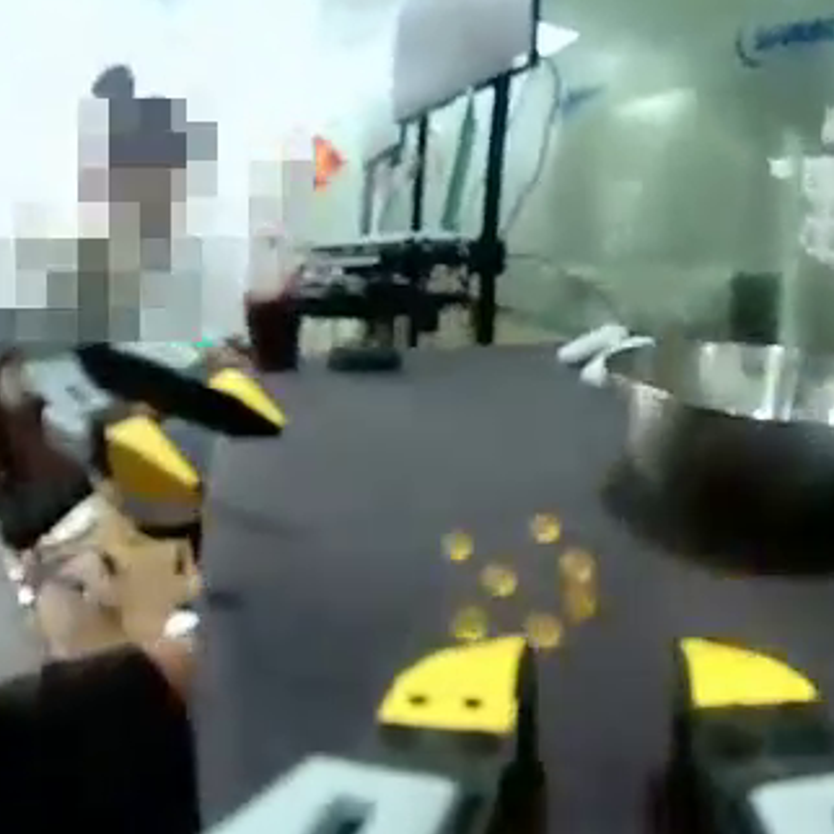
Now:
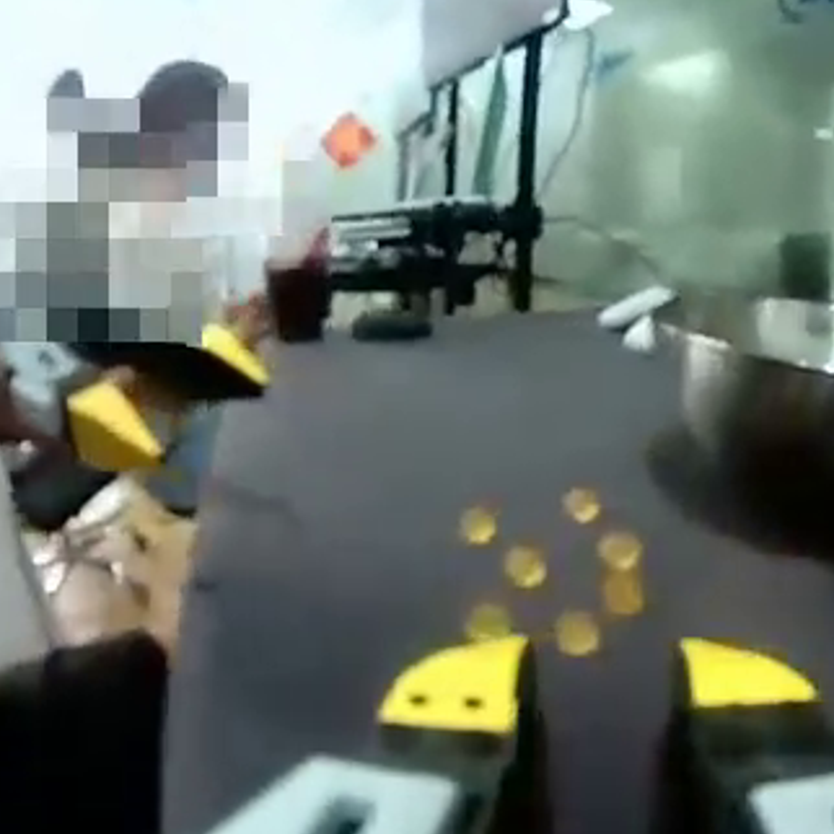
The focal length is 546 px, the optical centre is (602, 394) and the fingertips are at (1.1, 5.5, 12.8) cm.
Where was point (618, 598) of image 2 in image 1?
[577, 604]
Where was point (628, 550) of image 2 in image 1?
[583, 565]
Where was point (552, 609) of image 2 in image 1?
[521, 613]
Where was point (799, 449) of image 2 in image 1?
[733, 484]
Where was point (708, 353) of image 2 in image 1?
[651, 400]
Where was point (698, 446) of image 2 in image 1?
[643, 479]
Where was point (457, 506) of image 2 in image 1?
[438, 529]
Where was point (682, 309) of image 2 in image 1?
[632, 356]
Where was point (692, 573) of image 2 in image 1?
[643, 586]
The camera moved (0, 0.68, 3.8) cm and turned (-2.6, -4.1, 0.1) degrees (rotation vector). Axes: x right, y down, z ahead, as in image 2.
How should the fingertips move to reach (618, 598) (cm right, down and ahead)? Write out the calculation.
In image 1: (577, 604)
Lens distortion: too large to triangulate
Depth ~ 19.6 cm
Right of the camera ~ 0.6 cm
Down from the camera ~ 7.7 cm
From the fingertips = (right, down, depth) - fingertips = (0.6, 7.7, 19.6) - (1.1, 5.5, 12.8) = (-0.5, 2.2, 6.8) cm
Between the fingers? no
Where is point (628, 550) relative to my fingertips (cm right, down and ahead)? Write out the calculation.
In image 1: (583, 565)
Lens distortion: too large to triangulate
Depth ~ 22.0 cm
Right of the camera ~ 1.1 cm
Down from the camera ~ 6.5 cm
From the fingertips = (right, down, depth) - fingertips = (1.1, 6.5, 22.0) - (1.1, 5.5, 12.8) = (0.0, 1.0, 9.2) cm
Between the fingers? no
